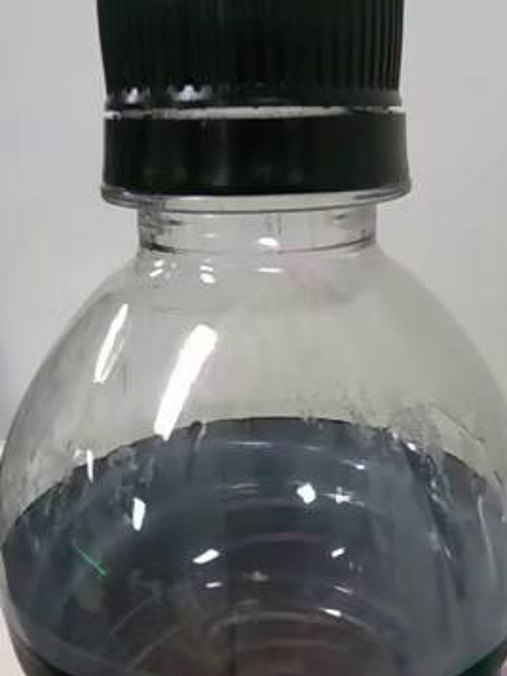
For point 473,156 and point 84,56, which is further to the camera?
point 84,56

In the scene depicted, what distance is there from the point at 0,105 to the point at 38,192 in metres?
0.111

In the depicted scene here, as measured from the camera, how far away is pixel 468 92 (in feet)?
1.275

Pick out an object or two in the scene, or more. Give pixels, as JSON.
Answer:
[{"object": "bottle", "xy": [266, 574]}]

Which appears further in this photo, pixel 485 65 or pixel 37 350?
pixel 37 350

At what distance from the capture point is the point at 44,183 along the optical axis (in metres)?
0.805

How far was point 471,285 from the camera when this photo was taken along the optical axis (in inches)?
15.96

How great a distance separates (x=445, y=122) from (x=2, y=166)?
0.620m

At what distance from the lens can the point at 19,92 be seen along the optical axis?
2.632ft

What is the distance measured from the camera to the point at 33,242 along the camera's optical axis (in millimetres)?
863

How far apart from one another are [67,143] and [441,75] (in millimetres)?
441

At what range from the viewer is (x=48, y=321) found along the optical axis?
87.4 cm

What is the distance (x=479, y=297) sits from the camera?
40.2cm

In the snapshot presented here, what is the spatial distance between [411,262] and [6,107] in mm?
569

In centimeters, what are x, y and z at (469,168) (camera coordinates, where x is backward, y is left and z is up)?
(-39.4, -11.0, 8.5)

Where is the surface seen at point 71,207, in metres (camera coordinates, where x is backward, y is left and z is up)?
(-0.766, 0.180, 0.126)

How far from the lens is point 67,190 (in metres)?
0.765

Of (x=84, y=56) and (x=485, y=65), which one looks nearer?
(x=485, y=65)
